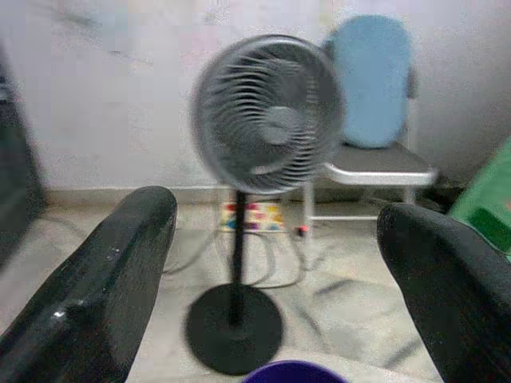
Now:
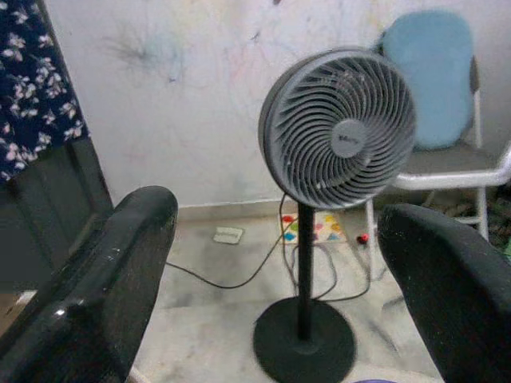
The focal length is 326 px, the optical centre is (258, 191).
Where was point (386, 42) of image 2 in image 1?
[335, 40]
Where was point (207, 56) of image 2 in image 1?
[157, 31]
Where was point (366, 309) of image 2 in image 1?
[297, 297]
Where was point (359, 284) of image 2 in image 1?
[293, 273]
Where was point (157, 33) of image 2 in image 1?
out of view
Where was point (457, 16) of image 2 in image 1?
[400, 25]
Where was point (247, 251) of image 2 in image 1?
[187, 237]
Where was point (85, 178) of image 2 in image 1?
[10, 148]
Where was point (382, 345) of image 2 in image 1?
[309, 330]
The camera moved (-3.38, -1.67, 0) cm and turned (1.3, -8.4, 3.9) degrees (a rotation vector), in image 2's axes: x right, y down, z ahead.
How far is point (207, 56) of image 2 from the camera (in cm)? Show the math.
In image 1: (157, 31)
Lens distortion: small
With the camera's turn undone = (157, 31) rotated by (-1.3, 8.4, -3.9) degrees = (198, 51)
Disparity in x = 198 - 207 = -9 px, too small to triangulate
Estimated depth ≈ 112.1 cm
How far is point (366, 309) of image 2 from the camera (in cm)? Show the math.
In image 1: (297, 297)
Lens distortion: small
With the camera's turn undone = (297, 297) rotated by (-1.3, 8.4, -3.9) degrees = (355, 304)
Disparity in x = 355 - 366 = -11 px
Pixels from centre = 355 - 258 = 97 px
Depth = (focal length × move right - pixels from centre × move ahead) / disparity = (326 × (-3.38) - 97 × 0) / (-11) = (-1101.88 - 0) / (-11) = -1101.88 / (-11) = 100.2 cm
